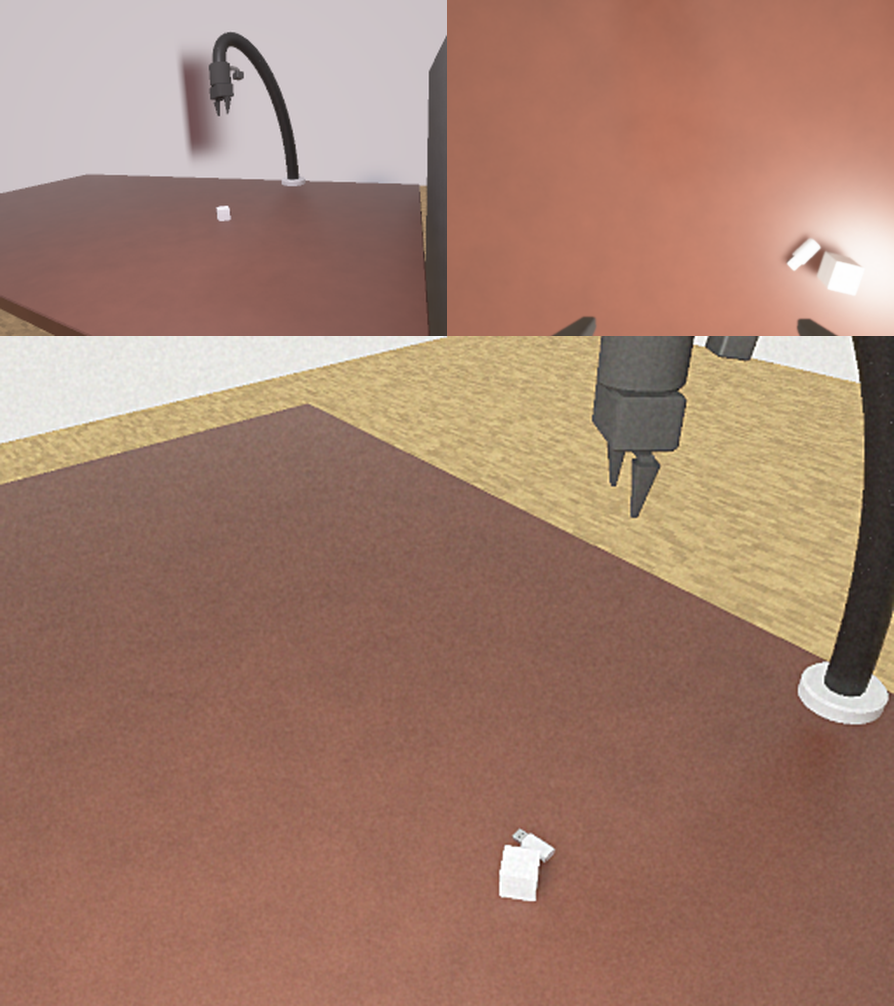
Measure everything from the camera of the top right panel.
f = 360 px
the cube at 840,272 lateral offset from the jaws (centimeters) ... 15.6 to the right
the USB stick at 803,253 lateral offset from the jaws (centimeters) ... 12.1 to the right
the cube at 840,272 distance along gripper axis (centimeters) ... 26.6
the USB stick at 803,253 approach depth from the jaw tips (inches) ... 11.2
